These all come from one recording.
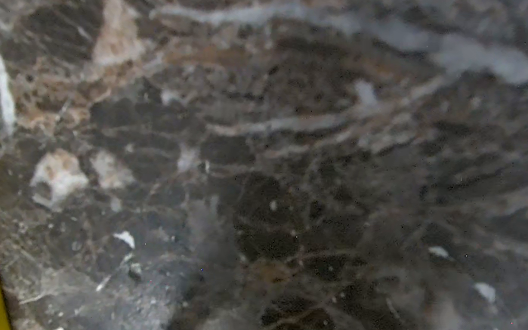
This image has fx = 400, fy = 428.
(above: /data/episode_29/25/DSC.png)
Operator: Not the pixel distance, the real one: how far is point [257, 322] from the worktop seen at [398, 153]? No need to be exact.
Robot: approximately 0.05 m
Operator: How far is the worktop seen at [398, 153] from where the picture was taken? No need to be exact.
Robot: approximately 0.08 m
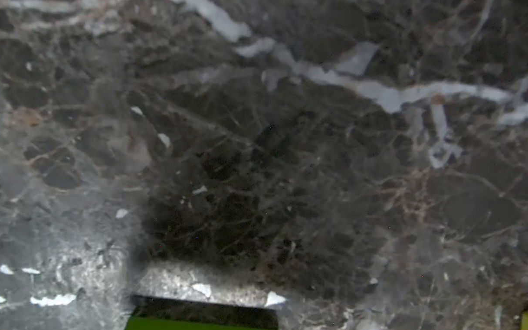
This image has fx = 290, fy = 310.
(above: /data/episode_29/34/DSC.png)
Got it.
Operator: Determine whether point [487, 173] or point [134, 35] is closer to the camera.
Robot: point [134, 35]
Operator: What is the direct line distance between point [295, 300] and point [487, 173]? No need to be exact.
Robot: approximately 0.08 m
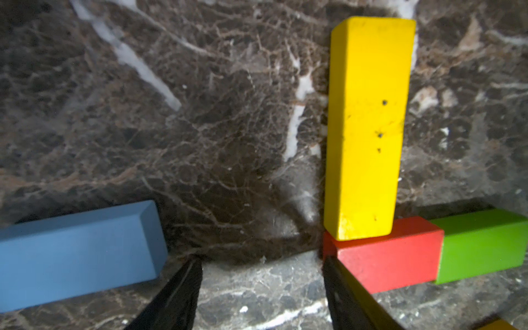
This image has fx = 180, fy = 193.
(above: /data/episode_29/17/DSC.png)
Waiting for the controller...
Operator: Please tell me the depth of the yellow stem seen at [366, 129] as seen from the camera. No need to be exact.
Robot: approximately 0.08 m
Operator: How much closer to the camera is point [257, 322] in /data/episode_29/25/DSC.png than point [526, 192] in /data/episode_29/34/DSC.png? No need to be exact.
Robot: 0.03 m
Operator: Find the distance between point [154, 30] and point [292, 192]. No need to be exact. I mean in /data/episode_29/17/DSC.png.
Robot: approximately 0.09 m
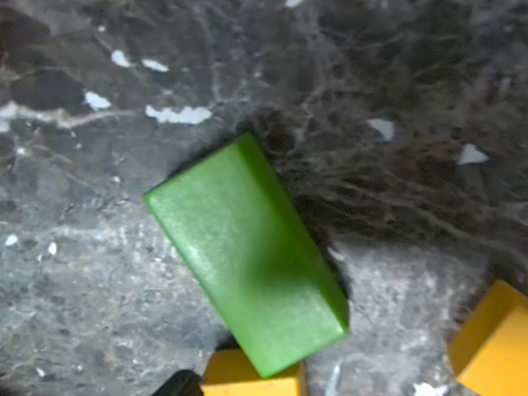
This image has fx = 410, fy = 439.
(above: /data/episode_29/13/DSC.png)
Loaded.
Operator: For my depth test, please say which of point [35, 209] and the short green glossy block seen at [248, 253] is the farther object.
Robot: point [35, 209]
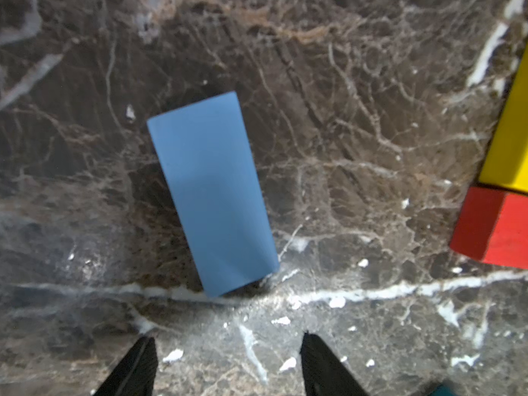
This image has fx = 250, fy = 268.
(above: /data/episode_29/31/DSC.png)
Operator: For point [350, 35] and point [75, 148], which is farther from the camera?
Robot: point [350, 35]
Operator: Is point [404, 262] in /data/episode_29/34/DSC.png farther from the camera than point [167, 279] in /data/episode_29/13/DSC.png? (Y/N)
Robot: N
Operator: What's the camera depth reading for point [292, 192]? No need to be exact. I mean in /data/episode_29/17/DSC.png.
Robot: approximately 0.10 m
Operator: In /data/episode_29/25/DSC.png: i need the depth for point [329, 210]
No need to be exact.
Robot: approximately 0.09 m
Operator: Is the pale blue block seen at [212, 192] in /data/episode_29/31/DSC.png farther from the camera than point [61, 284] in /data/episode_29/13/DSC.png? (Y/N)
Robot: N
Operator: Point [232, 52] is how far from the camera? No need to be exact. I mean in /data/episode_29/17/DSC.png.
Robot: approximately 0.08 m
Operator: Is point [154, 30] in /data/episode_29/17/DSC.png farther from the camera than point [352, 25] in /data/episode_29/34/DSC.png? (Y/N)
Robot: N
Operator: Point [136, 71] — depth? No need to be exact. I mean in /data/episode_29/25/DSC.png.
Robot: approximately 0.09 m
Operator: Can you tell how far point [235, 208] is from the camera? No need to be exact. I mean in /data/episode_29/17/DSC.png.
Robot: approximately 0.09 m
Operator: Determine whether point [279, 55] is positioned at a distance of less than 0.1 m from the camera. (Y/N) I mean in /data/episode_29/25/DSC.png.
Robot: Y
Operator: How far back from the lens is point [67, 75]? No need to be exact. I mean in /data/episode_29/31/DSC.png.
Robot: approximately 0.07 m
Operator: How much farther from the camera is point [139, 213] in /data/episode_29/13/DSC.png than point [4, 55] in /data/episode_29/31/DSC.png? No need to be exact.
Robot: 0.07 m
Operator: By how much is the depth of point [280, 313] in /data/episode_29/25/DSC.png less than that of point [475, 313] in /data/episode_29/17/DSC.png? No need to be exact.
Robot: 0.04 m
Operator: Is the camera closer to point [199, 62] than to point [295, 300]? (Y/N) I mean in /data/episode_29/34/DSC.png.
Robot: Y
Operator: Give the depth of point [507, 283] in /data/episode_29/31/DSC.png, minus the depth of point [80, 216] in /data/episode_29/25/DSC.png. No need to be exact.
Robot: 0.06 m
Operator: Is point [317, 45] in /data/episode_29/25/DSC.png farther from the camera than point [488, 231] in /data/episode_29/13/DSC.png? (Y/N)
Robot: N
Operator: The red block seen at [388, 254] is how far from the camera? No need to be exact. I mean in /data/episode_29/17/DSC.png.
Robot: approximately 0.09 m
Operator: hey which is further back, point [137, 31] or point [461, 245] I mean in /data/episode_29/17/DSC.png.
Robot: point [461, 245]
